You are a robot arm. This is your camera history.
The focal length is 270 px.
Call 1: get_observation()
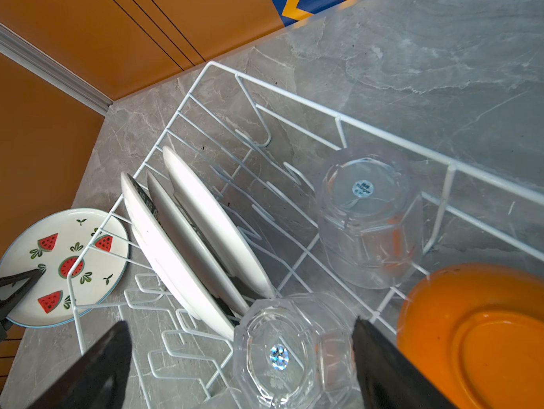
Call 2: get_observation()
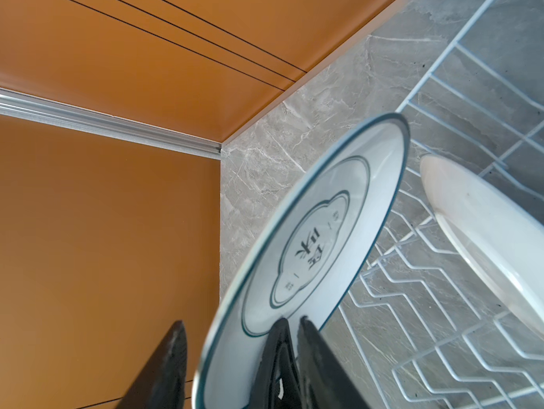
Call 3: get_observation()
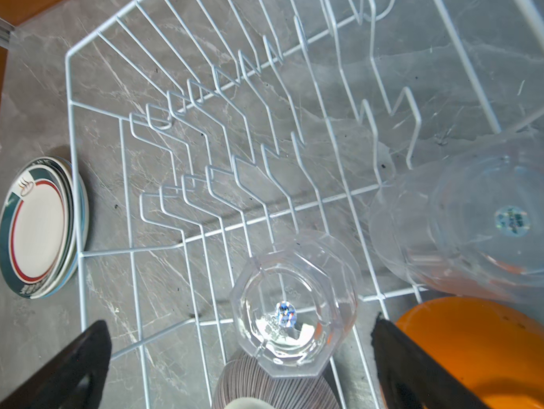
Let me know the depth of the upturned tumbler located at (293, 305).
148 mm

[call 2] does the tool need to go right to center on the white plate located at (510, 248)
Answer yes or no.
yes

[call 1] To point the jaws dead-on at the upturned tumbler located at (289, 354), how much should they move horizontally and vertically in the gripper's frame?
right: 32 mm; down: 81 mm

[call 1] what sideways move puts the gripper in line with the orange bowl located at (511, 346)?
right: 144 mm

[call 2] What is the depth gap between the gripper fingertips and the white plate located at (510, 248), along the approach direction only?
55 mm

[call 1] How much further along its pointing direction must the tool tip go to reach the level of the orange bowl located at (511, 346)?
25 mm

